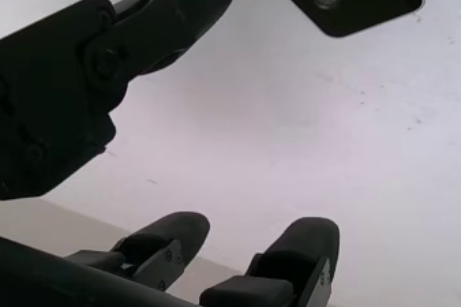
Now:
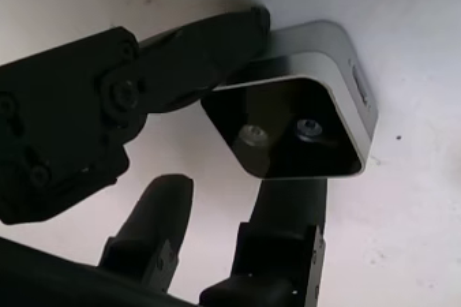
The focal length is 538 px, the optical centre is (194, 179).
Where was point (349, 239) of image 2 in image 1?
[389, 106]
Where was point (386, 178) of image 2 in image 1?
[425, 34]
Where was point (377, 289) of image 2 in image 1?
[413, 160]
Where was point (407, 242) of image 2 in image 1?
[442, 101]
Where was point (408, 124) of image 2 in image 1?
out of view
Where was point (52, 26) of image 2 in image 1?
out of view
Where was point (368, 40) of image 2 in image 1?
out of view
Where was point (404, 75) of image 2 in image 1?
out of view
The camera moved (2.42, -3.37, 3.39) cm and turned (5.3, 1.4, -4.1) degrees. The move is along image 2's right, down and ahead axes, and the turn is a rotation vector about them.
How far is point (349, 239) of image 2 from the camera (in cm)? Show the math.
Same point in image 1: (389, 106)
Lens distortion: small
Without the rotation = (389, 106) rotated by (-5.3, -1.4, 4.1) degrees = (376, 170)
Disparity in y = 170 - 239 = -69 px
Pixels from centre = 170 - 179 = -9 px
Depth = (focal length * move down - pixels from centre * move ahead) / disparity = (538 * (-3.37) - (-9) * 3.39) / (-69) = (-1813.06 - (-30.51)) / (-69) = -1782.55 / (-69) = 25.8 cm
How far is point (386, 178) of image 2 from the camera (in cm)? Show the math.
Same point in image 1: (425, 34)
Lens distortion: small
Without the rotation = (425, 34) rotated by (-5.3, -1.4, 4.1) degrees = (413, 103)
Disparity in y = 103 - 178 = -75 px
Pixels from centre = 103 - 179 = -76 px
Depth = (focal length * move down - pixels from centre * move ahead) / disparity = (538 * (-3.37) - (-76) * 3.39) / (-75) = (-1813.06 - (-257.64)) / (-75) = -1555.42 / (-75) = 20.7 cm
